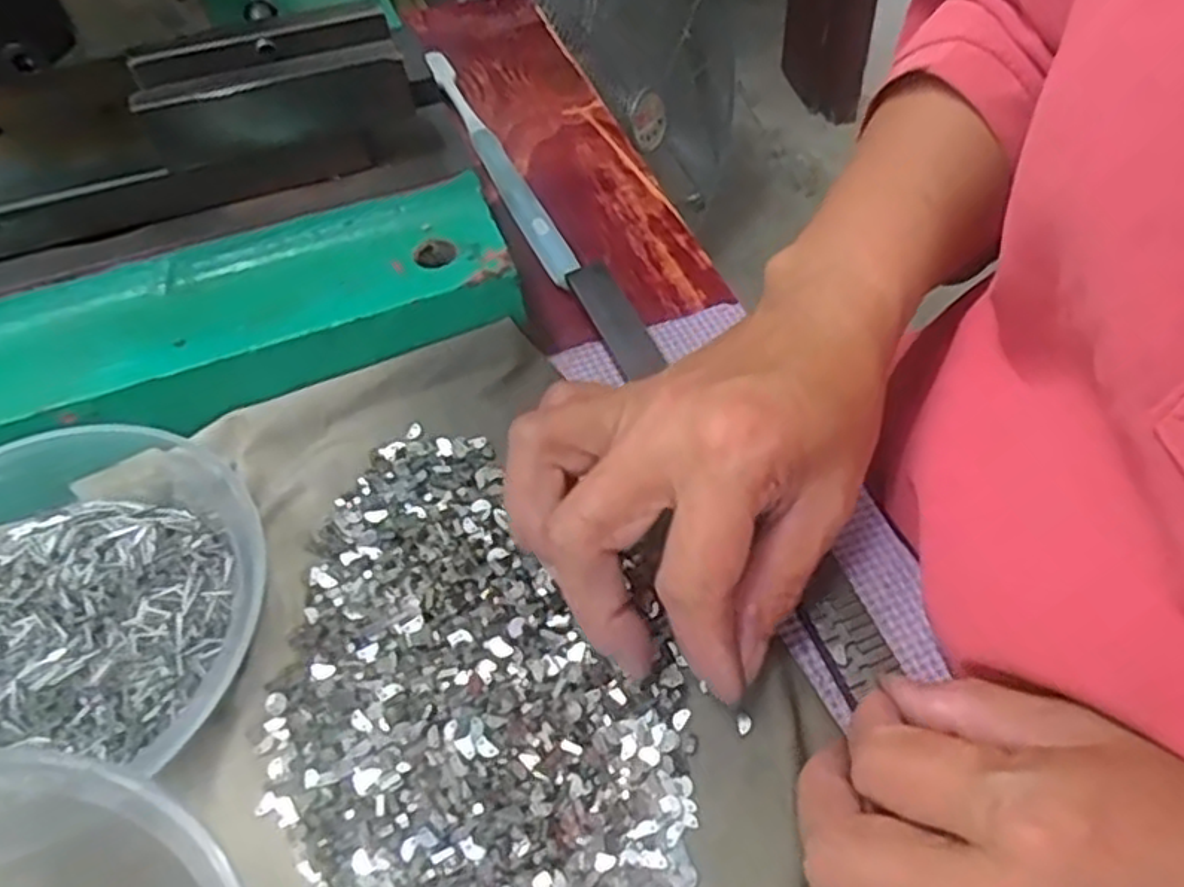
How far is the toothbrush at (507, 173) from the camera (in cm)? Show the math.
Edge pixels: (425, 56), (570, 279)
True span across the view ~ 12.9 cm
Span in the image = sqrt((570 - 425)**2 + (279 - 56)**2) = 266 px
Focal length ~ 870 px
Depth = focal length * true span / span in the image = 870 * 12.9 / 266 = 42.2 cm
